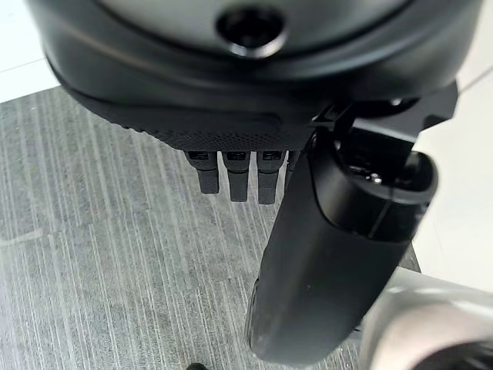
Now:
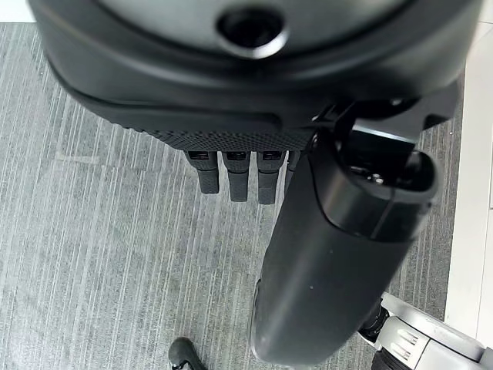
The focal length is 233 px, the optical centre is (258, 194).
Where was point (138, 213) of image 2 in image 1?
[101, 266]
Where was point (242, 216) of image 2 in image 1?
[203, 228]
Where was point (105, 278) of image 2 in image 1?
[92, 343]
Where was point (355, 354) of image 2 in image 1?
hidden
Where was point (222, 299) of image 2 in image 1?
[214, 313]
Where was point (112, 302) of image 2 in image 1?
[108, 363]
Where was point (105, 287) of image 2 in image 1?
[95, 351]
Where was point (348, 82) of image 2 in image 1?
on the gripper
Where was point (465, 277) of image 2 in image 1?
hidden
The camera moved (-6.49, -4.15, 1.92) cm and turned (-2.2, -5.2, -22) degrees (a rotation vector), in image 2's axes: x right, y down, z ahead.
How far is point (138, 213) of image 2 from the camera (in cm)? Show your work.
Same point in image 1: (101, 266)
Lens distortion: small
Corrected for the turn = (101, 266) rotated by (2.2, 5.2, 22) degrees = (118, 197)
Shift in x = 118 − 138 = -20 px
Pixels from centre = 118 − 258 = -140 px
Depth = (focal length × move right − pixels from centre × move ahead) / shift = (233 × (-6.49) − (-140) × 1.92) / (-20) = (-1512.17 − (-268.8)) / (-20) = -1243.37 / (-20) = 62.2 cm
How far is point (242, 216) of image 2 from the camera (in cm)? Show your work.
Same point in image 1: (203, 228)
Lens distortion: small
Corrected for the turn = (203, 228) rotated by (2.2, 5.2, 22) degrees = (218, 200)
Shift in x = 218 − 242 = -24 px
Pixels from centre = 218 − 258 = -40 px
Depth = (focal length × move right − pixels from centre × move ahead) / shift = (233 × (-6.49) − (-40) × 1.92) / (-24) = (-1512.17 − (-76.8)) / (-24) = -1435.37 / (-24) = 59.8 cm
